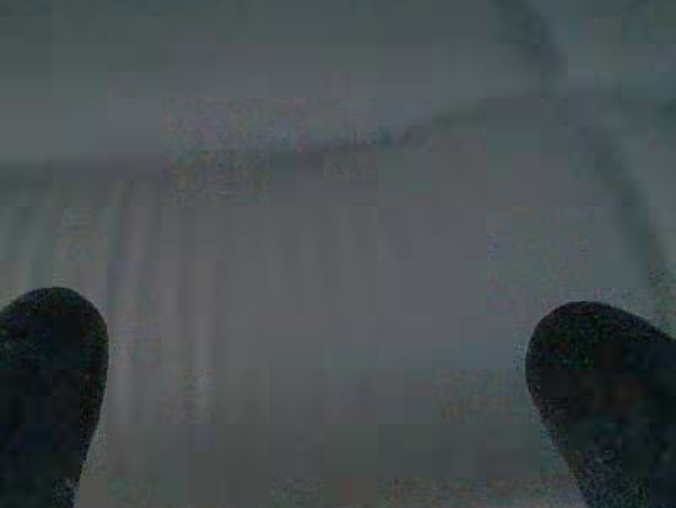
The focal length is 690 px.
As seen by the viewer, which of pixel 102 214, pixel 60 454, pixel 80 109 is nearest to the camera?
pixel 60 454

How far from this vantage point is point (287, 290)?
16.55 inches

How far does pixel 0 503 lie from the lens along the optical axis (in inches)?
2.39

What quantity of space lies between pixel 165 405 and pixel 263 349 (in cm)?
6.7

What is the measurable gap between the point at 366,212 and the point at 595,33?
297 millimetres

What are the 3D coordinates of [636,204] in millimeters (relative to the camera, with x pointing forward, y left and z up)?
(464, -191, 32)

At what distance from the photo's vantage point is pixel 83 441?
0.09 m

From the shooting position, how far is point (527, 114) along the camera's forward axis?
532 millimetres

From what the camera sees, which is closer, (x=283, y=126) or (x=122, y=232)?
(x=122, y=232)

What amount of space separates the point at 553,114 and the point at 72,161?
365mm

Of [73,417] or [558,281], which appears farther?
[558,281]

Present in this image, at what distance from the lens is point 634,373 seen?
82 mm

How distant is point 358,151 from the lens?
510 mm

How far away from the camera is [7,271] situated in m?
0.44

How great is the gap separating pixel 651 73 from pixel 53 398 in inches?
22.99

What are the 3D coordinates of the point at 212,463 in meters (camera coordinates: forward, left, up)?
(0.414, 0.077, -0.129)

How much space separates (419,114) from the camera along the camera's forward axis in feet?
1.77

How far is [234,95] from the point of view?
1.836 ft

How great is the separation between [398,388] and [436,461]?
63 mm

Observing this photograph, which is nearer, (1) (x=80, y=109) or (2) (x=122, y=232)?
(2) (x=122, y=232)

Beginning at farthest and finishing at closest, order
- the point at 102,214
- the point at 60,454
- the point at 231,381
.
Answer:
the point at 102,214 → the point at 231,381 → the point at 60,454

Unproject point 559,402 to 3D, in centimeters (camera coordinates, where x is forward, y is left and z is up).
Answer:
(9.7, -3.1, -2.1)
